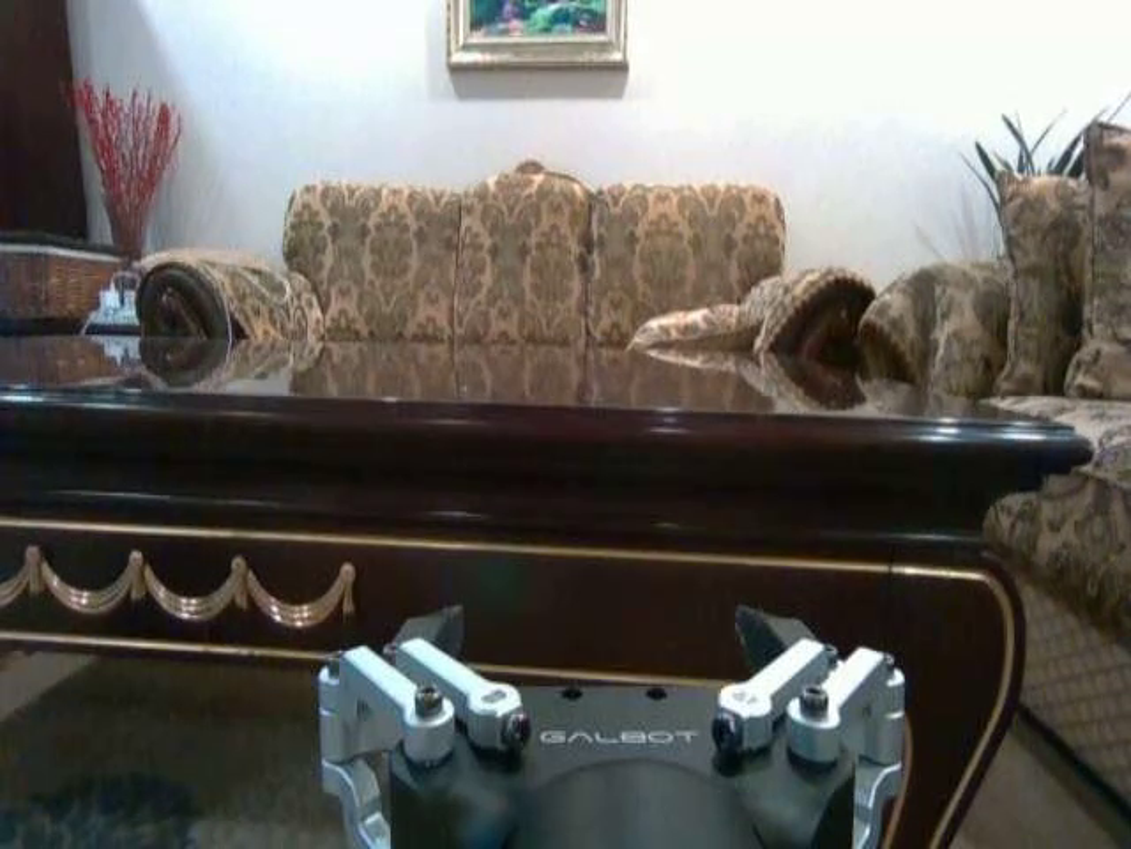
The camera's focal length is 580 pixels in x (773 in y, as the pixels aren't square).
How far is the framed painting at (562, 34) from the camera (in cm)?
249.4
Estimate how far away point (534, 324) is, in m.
2.24
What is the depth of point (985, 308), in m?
1.27
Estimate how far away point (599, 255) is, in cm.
224.0
